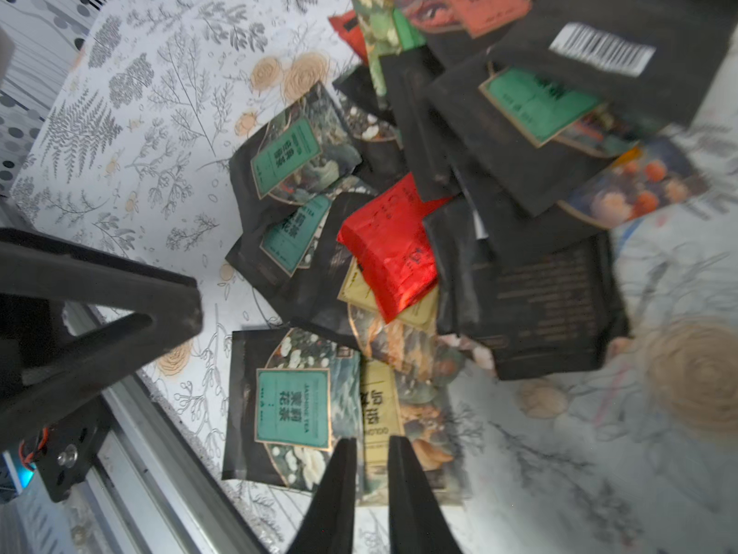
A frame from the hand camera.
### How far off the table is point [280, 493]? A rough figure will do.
0.00 metres

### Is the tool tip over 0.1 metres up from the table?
nope

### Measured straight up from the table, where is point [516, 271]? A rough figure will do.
0.02 metres

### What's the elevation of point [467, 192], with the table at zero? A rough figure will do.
0.03 metres

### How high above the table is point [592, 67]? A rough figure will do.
0.03 metres

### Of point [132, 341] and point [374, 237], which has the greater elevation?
point [132, 341]

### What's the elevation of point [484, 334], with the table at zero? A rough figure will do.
0.02 metres

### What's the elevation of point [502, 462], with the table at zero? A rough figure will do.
0.00 metres

